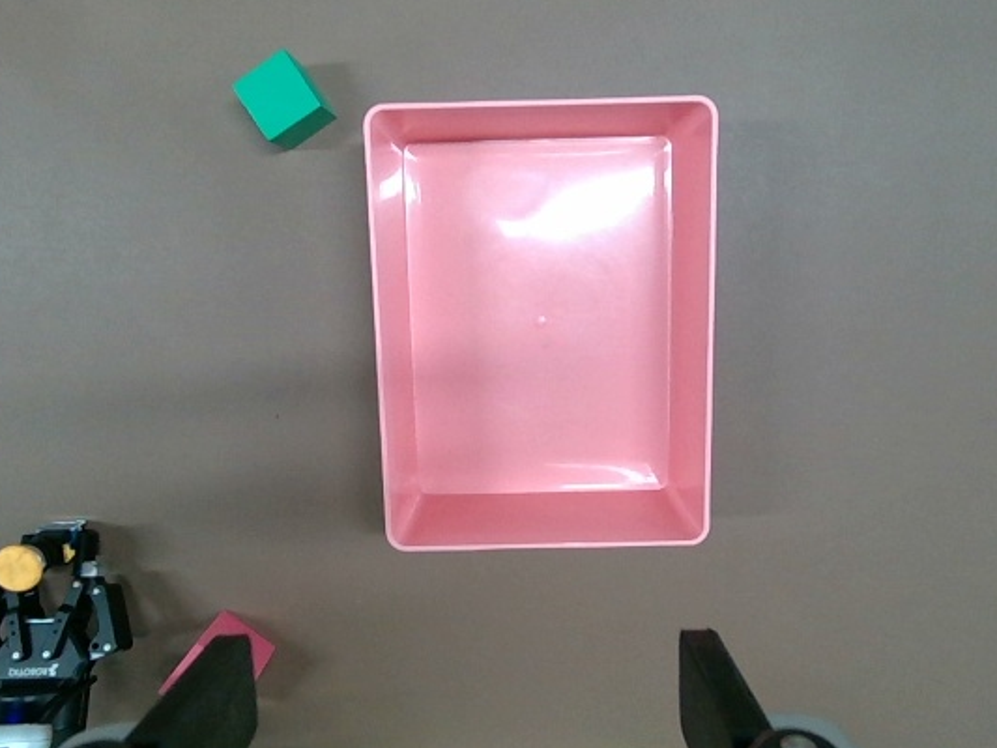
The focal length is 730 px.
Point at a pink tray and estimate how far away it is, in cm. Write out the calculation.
Position in the image: (541, 118)
Opposite edges: (540, 101), (550, 547)
Size in pixels = √((550 − 540)² + (547 − 101)²) = 446 px
Actual size ≈ 32.7 cm
Depth = focal length × actual size / size in pixels = 730 × 32.7 / 446 = 53.5 cm
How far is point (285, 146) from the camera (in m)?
0.575
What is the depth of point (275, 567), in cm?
65.5
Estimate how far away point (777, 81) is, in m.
0.574
